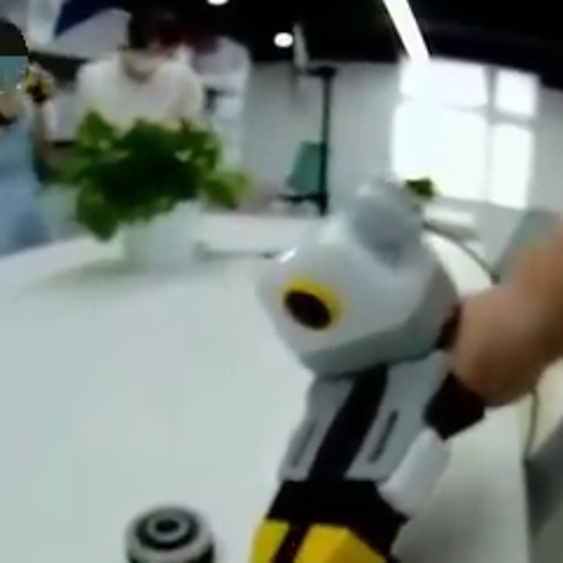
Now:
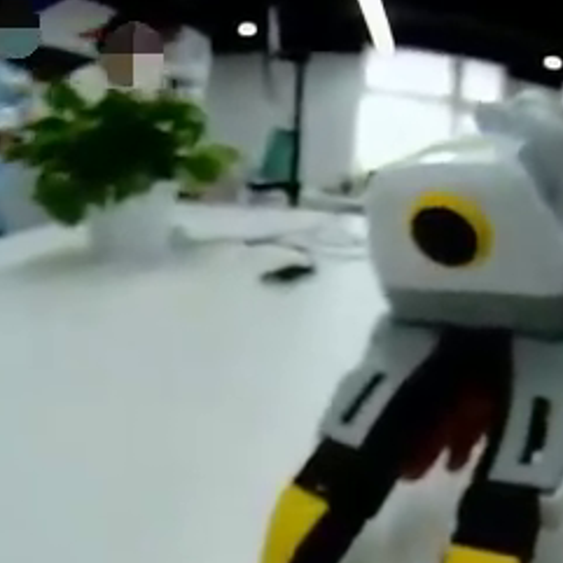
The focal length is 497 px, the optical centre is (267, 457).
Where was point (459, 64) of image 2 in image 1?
[492, 73]
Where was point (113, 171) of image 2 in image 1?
[141, 194]
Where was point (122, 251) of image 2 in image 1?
[150, 262]
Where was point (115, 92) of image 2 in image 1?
[142, 121]
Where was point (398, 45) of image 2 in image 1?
[432, 54]
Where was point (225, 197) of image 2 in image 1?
[258, 207]
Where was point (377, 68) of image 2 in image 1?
[412, 77]
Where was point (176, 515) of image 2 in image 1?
[152, 453]
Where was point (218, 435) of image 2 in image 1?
[193, 407]
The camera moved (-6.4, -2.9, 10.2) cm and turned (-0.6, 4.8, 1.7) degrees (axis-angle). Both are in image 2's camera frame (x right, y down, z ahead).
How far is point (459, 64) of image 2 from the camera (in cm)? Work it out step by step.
Same point in image 1: (492, 73)
Lens distortion: too large to triangulate
Estimated depth ~ 324.4 cm
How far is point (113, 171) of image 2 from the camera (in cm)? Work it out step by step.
Same point in image 1: (141, 194)
Lens distortion: too large to triangulate
Estimated depth ~ 60.0 cm
